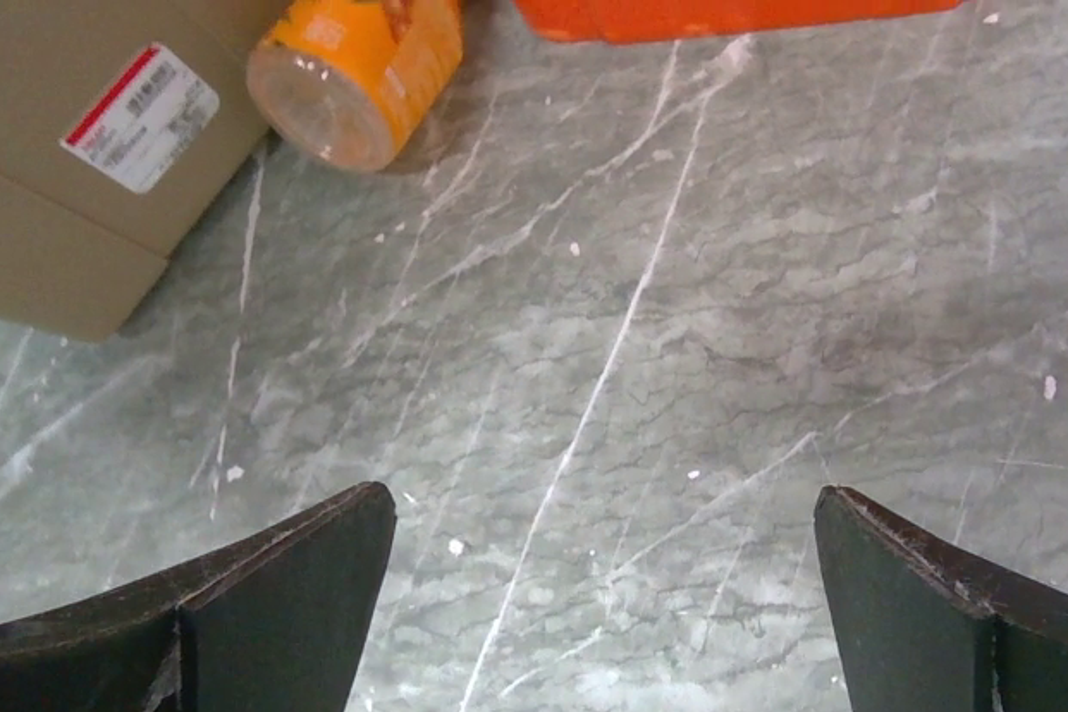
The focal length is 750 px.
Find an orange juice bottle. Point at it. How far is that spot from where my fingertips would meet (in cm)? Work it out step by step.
Where the fingertips would meet: pixel (603, 503), depth ≈ 14.9 cm
Orange juice bottle: pixel (353, 61), depth ≈ 27.7 cm
Forward = object depth − fingertip depth = 27.7 − 14.9 = 12.8 cm
Right of the fingertips ≈ -9.9 cm
Down from the fingertips ≈ -14.9 cm
Distance = √(forward² + right² + down²) = √(12.8² + (-9.9)² + (-14.9)²) = 22.0 cm
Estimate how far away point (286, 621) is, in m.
0.104
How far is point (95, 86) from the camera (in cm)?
27.8
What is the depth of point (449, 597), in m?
0.290
